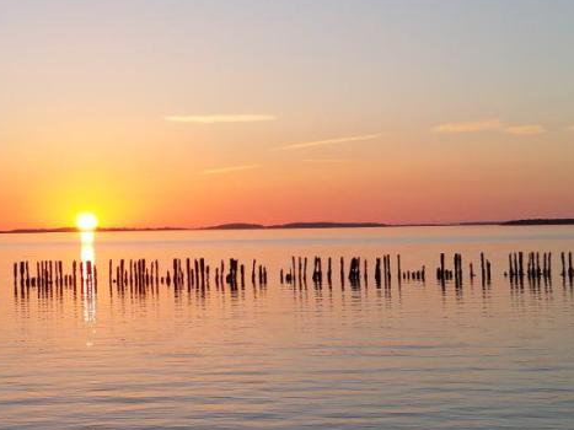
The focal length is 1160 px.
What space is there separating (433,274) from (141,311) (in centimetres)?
3103

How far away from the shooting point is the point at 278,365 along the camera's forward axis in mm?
32400

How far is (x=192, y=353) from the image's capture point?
36.2 metres

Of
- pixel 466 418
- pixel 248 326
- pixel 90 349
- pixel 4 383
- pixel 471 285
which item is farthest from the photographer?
pixel 471 285

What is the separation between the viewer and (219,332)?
43324 millimetres

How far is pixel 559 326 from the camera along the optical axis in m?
43.4

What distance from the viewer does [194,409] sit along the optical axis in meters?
24.5

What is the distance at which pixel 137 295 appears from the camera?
220ft

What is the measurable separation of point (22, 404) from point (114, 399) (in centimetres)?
215

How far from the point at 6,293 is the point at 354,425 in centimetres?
5160

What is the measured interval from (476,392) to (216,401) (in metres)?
5.72

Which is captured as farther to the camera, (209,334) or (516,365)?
(209,334)

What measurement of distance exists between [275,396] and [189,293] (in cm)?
4218

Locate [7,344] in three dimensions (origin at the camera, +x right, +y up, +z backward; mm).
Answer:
(-9630, -4517, -39461)

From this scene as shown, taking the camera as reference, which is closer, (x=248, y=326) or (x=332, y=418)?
(x=332, y=418)

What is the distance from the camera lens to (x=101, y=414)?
24.0 m

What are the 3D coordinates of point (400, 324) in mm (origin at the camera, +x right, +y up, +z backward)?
(4157, -4129, -44729)

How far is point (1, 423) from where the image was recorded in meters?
22.7

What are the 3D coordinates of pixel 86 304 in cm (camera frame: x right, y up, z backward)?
(-1051, -471, -6039)

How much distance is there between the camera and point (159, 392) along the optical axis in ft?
89.8

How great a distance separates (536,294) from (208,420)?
40867 mm

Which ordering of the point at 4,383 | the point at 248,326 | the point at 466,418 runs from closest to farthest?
the point at 466,418, the point at 4,383, the point at 248,326

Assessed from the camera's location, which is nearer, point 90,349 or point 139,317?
point 90,349
